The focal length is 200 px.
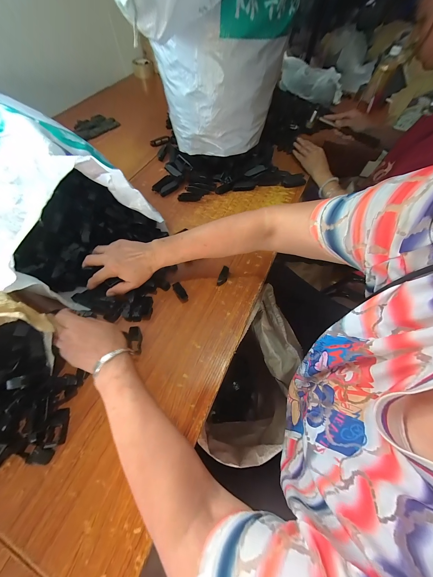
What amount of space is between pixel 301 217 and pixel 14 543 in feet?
1.96

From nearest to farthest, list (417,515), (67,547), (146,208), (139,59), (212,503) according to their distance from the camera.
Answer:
1. (417,515)
2. (212,503)
3. (67,547)
4. (146,208)
5. (139,59)

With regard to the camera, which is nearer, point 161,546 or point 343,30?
point 161,546

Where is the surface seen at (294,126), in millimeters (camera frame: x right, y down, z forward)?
(287, -596, 734)

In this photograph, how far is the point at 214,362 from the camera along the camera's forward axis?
37.6 centimetres

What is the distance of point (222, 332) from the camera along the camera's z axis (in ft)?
1.32

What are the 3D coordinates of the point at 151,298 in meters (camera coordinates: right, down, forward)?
(-0.138, 0.021, 0.425)

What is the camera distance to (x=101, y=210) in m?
0.45

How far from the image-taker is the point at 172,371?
0.37 meters

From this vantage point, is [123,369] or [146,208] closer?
[123,369]

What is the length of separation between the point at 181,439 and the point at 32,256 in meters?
0.43

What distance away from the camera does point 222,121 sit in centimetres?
47.9

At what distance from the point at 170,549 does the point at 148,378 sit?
0.683 feet

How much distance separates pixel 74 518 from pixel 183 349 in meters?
0.26

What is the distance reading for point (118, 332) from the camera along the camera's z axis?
0.35m

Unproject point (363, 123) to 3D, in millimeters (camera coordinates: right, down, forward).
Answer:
(455, -511, 616)

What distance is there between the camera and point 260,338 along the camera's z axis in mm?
555

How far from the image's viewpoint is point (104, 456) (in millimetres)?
309

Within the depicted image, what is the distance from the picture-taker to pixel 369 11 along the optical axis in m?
0.39

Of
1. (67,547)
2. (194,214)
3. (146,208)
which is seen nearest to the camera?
(67,547)

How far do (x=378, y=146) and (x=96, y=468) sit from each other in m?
1.10

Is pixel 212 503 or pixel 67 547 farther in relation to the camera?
pixel 67 547

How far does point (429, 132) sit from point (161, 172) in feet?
2.06
